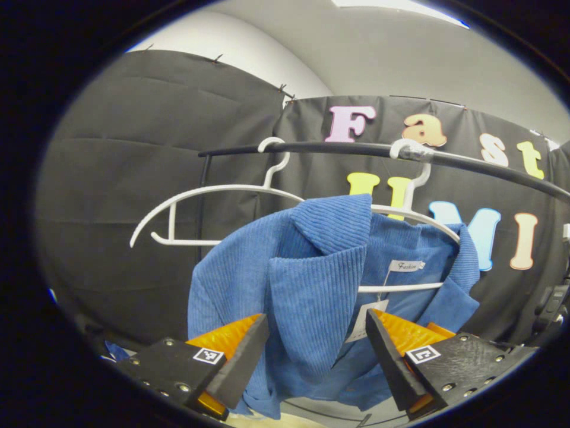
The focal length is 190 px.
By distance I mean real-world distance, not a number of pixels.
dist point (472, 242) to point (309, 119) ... 108 cm
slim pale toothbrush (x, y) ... no slim pale toothbrush in view
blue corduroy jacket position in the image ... (294, 279)
